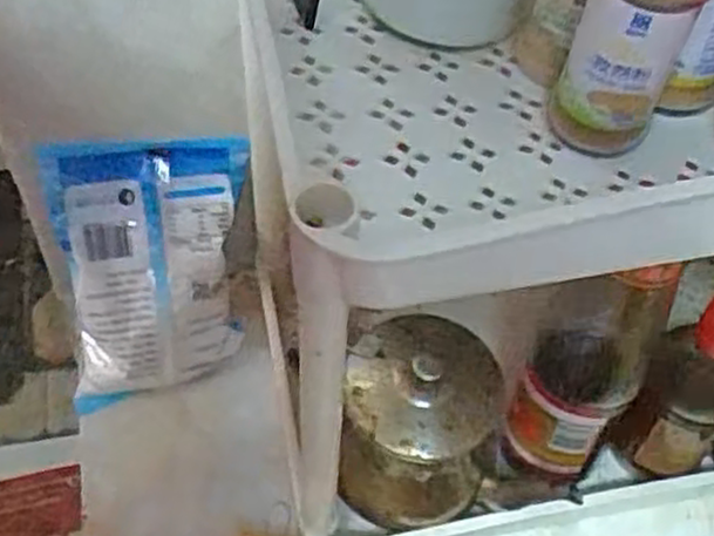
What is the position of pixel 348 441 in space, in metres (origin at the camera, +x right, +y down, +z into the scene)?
(-0.004, 0.089, 0.461)

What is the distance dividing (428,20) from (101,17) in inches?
6.83

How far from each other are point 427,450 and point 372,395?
3.9 cm

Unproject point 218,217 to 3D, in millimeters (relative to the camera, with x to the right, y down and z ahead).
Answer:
(-84, -31, 545)

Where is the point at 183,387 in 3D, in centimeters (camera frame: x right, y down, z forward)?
(-11.1, 7.6, 57.4)

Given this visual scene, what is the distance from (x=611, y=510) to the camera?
0.54 metres

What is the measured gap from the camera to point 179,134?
509 millimetres

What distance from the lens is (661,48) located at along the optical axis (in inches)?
11.67

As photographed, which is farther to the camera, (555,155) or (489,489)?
(489,489)

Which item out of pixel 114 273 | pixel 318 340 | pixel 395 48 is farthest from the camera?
pixel 114 273

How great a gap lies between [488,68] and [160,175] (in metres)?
0.23

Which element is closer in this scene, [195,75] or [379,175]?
[379,175]

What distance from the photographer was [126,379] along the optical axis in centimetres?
55.1

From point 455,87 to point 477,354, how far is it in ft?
0.51

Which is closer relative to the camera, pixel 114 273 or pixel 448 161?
pixel 448 161

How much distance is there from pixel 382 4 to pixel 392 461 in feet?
0.73

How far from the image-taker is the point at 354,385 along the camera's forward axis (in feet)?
1.50

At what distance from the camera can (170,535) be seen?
1.689ft

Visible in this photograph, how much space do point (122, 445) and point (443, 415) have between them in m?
0.22

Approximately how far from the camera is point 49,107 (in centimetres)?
48.8

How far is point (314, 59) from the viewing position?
369 millimetres

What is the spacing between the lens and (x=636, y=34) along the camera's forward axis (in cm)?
29.4

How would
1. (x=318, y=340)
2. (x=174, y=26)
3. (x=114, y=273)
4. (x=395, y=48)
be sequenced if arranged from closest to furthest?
(x=318, y=340) < (x=395, y=48) < (x=174, y=26) < (x=114, y=273)
